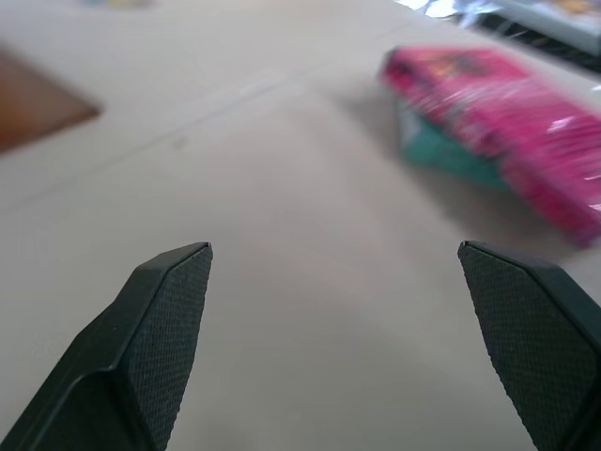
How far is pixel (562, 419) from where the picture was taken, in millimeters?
62
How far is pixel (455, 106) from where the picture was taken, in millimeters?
272
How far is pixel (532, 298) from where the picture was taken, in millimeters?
70
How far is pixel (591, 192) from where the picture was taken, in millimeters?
220
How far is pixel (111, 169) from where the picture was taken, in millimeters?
227
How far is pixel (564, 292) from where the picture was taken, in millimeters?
67
